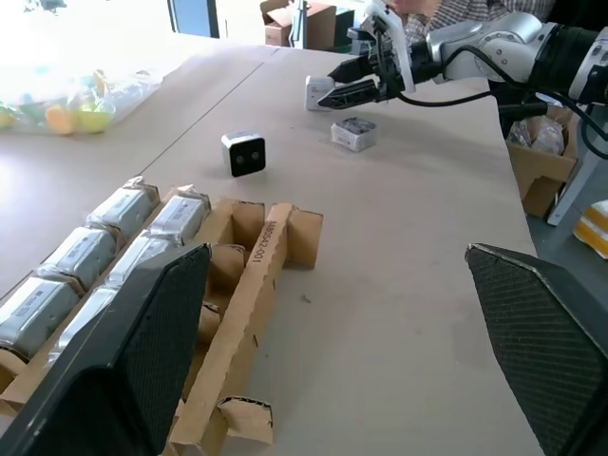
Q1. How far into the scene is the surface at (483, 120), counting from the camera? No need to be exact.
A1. 478 millimeters.

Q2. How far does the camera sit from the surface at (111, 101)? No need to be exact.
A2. 414 millimeters.

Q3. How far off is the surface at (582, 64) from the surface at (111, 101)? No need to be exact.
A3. 476 millimeters.

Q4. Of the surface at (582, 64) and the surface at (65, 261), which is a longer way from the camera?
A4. The surface at (582, 64).

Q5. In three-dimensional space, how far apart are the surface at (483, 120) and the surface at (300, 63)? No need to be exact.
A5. 298 millimeters.

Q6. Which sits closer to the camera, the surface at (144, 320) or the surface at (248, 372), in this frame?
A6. The surface at (144, 320).

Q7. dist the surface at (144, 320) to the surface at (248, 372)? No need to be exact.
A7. 165 millimeters.

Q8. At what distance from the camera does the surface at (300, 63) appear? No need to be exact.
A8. 605 millimeters.

